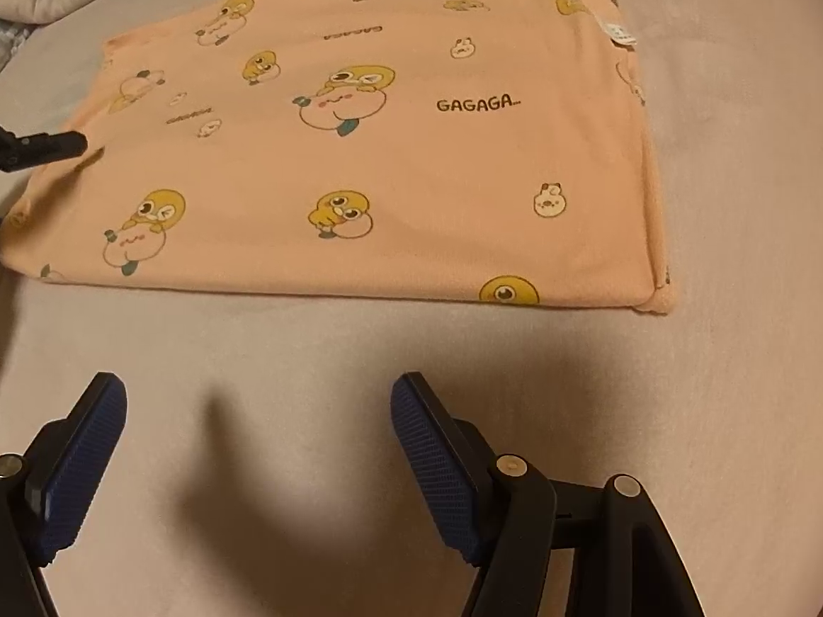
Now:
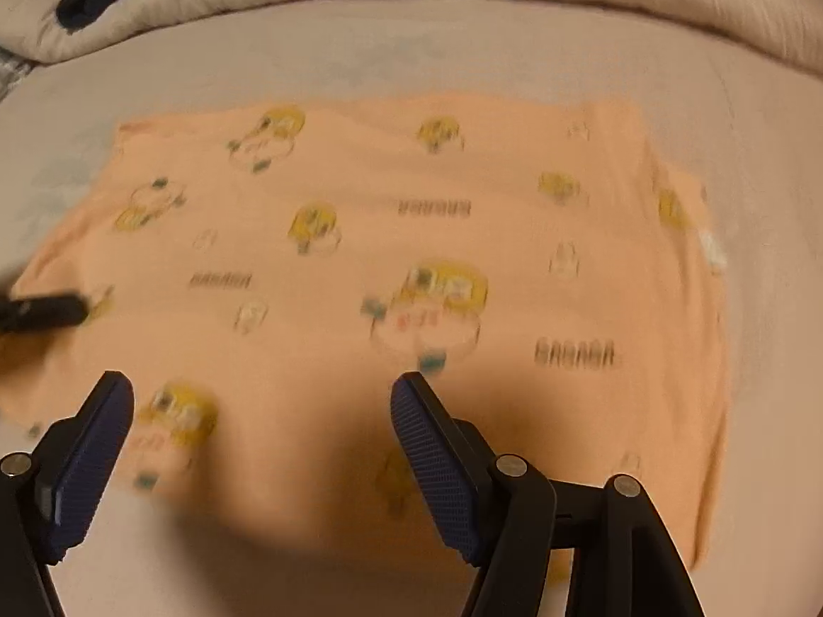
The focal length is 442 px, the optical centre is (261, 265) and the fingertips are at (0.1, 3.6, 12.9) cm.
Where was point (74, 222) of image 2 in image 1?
[73, 122]
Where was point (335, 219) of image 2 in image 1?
[275, 59]
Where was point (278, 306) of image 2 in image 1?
[230, 118]
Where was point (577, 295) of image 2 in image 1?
[475, 66]
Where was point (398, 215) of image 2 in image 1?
[323, 41]
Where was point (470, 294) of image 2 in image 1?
[380, 80]
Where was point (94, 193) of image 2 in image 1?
[89, 97]
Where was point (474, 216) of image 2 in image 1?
[385, 31]
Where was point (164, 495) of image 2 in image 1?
[143, 274]
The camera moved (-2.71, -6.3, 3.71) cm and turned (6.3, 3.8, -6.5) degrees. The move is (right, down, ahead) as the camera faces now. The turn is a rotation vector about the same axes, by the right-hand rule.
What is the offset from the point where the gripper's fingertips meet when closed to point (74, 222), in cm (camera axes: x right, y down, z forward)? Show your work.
Same point in image 1: (73, 122)
Lens distortion: too large to triangulate
Depth ≈ 26.1 cm
Right of the camera ≈ -11.9 cm
Down from the camera ≈ -2.8 cm
From the fingertips = (right, down, depth) - fingertips = (-11.9, -2.8, 26.1) - (0.1, 3.6, 12.9) = (-12.0, -6.4, 13.2) cm
Would closing now pinch that exact spot? no
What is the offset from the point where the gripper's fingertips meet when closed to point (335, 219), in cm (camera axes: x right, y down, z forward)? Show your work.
Same point in image 1: (275, 59)
Lens distortion: too large to triangulate
Depth ≈ 18.0 cm
Right of the camera = (x - centre x) · depth / focal length = (335 - 261) · 18.0 / 442 = 3.0 cm
Down from the camera = (y - centre y) · depth / focal length = (219 - 265) · 18.0 / 442 = -1.9 cm
From the fingertips = (right, down, depth) - fingertips = (3.0, -1.9, 18.0) - (0.1, 3.6, 12.9) = (2.9, -5.5, 5.1) cm
Would closing now pinch that exact spot? no
